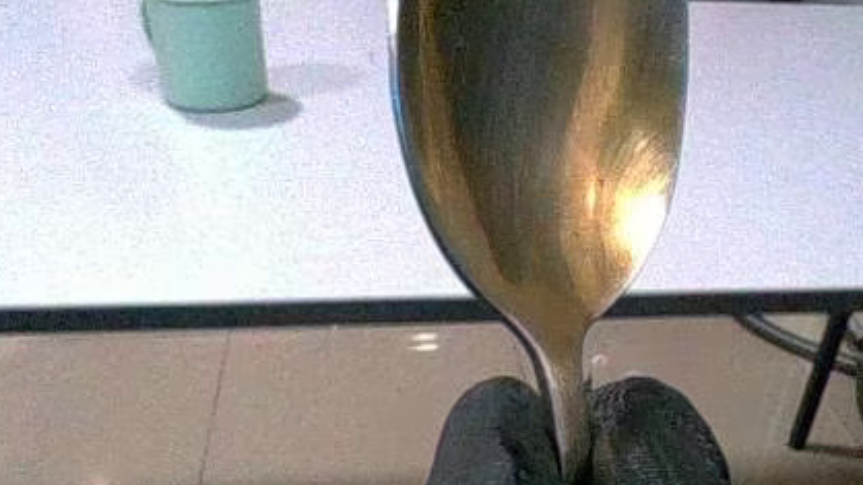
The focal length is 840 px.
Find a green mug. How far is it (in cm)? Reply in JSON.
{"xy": [199, 17], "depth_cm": 54.8}
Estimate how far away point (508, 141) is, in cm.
10.5
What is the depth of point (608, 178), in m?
0.11
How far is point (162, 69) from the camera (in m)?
0.57
